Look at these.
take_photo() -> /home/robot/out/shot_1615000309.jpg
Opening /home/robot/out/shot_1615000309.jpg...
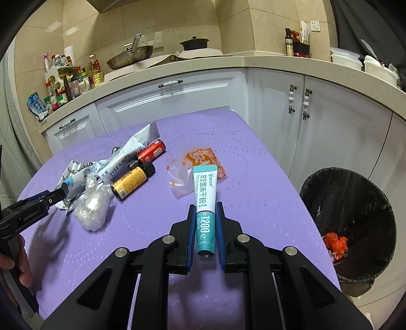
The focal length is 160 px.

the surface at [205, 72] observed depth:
66.5 centimeters
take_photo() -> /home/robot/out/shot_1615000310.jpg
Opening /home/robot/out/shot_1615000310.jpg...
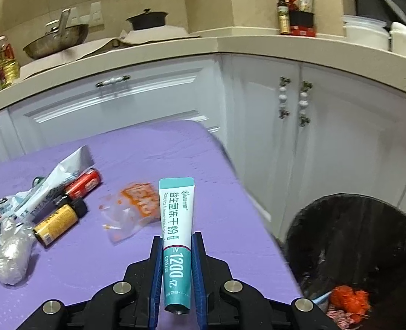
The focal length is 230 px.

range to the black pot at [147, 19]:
87.7 centimeters
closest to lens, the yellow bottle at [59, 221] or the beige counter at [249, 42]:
the yellow bottle
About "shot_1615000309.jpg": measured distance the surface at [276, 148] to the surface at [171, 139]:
59.7 centimeters
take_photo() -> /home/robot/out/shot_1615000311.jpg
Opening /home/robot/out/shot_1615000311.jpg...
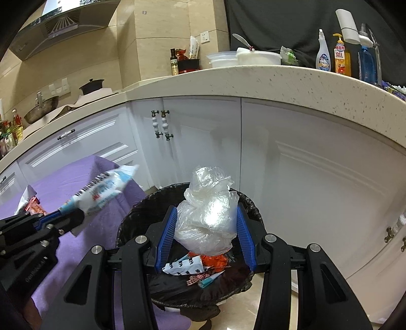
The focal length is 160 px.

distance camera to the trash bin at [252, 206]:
27.6 centimeters
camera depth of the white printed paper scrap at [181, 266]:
29.6 centimeters
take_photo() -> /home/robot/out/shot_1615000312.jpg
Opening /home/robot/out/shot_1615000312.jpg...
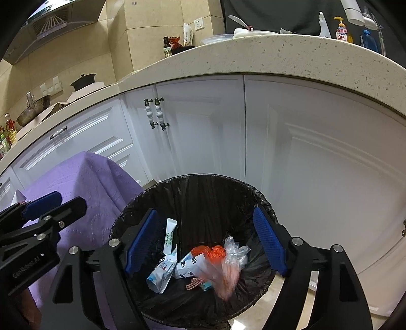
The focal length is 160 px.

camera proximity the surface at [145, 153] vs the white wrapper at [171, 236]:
the white wrapper at [171, 236]
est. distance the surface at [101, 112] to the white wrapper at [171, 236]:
74.2 centimeters
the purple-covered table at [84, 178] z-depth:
27.7 centimeters
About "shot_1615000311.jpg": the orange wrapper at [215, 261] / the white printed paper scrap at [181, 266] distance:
7.4 centimeters
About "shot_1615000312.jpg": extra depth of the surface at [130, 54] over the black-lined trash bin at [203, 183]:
35.5 centimeters
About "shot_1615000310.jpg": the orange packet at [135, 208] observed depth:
20.6 centimeters
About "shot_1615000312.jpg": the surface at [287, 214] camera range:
31.7 centimeters
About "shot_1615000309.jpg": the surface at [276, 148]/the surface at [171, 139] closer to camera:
the surface at [171, 139]
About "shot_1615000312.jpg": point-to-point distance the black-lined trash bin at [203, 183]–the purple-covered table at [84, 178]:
27.5 centimeters
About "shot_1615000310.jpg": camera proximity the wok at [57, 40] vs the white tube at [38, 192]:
the white tube
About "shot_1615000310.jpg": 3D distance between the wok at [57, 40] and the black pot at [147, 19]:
40.6 centimeters
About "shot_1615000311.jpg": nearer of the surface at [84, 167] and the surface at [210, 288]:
the surface at [210, 288]
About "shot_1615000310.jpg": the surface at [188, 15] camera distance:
118.5 centimeters
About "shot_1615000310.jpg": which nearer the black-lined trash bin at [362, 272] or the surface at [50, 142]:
the black-lined trash bin at [362, 272]
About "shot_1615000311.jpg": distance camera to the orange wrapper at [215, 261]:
30.4 centimeters
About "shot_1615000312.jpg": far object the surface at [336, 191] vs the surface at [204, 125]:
the surface at [204, 125]
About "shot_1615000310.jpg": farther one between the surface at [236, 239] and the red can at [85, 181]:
the red can at [85, 181]
